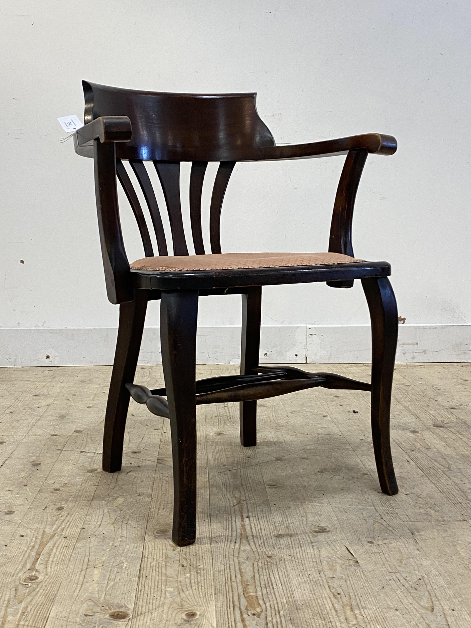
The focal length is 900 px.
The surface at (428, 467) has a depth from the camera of 2.006 meters.
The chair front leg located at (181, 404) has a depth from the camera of 1.635 meters.
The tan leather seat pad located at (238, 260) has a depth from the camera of 1.704 meters.
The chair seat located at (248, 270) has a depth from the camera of 1.634 meters.
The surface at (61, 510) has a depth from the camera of 1.797 meters.
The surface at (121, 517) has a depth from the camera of 1.768 meters.
